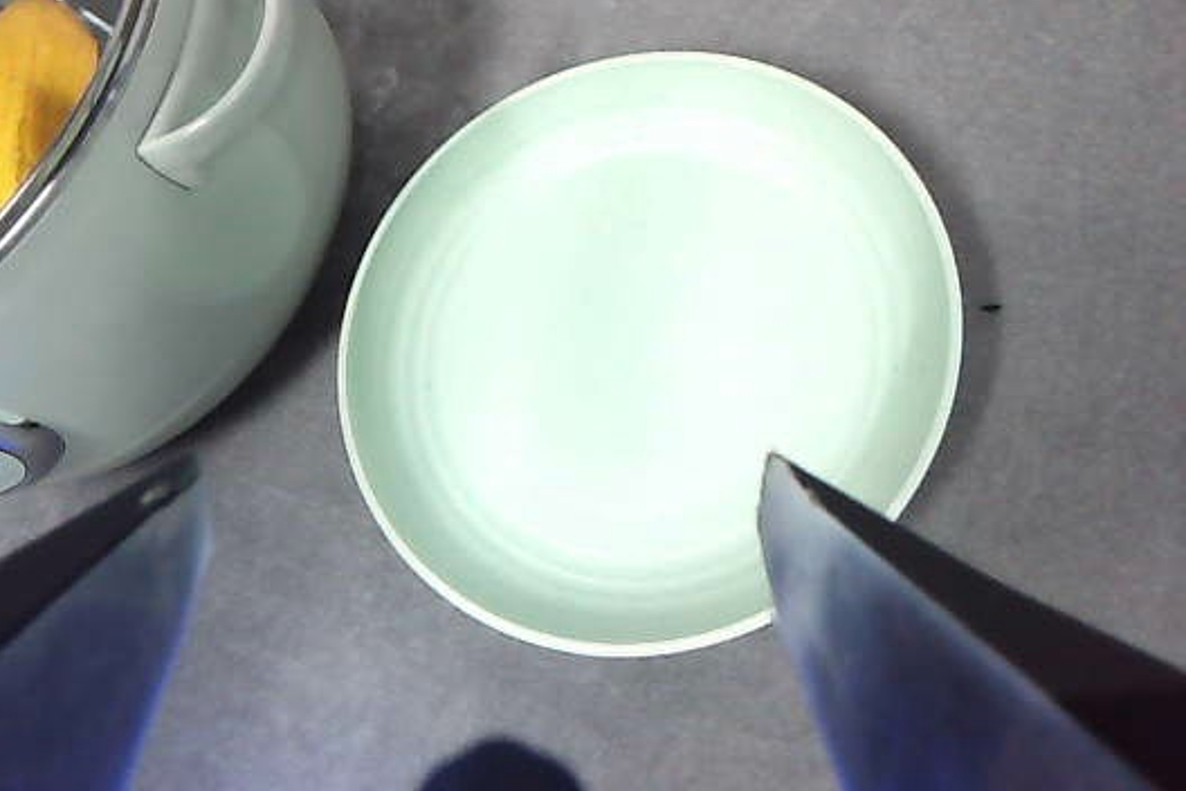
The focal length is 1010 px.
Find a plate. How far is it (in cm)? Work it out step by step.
Pixel: (670, 270)
Endpoints: (401, 552), (892, 145)
Size in the image = sqrt((892 - 401)^2 + (552 - 145)^2) = 638 px
Actual size: about 19.7 cm
Distance = focal length * actual size / size in the image = 1010 * 19.7 / 638 = 31.2 cm
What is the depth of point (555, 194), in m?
0.371
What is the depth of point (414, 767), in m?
0.320
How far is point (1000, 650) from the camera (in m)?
0.084
